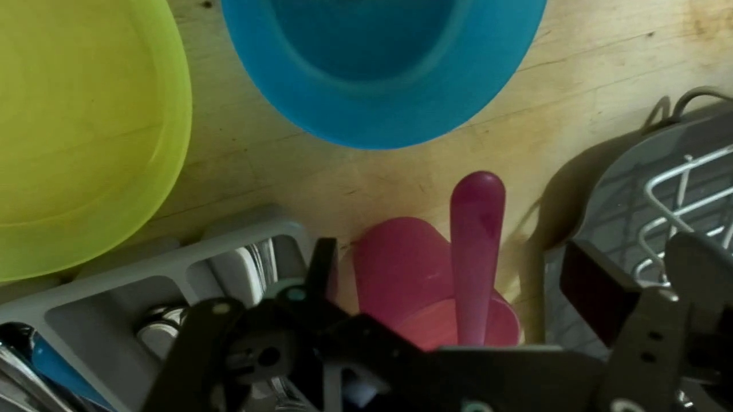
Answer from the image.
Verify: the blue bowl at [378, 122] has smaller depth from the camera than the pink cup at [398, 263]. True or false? true
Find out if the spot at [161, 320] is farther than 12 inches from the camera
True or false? false
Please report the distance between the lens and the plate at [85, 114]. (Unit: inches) 7.2 inches
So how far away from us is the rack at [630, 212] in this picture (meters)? 0.267 meters
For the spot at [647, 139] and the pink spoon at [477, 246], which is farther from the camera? the spot at [647, 139]
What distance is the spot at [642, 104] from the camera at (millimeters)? 258 millimeters
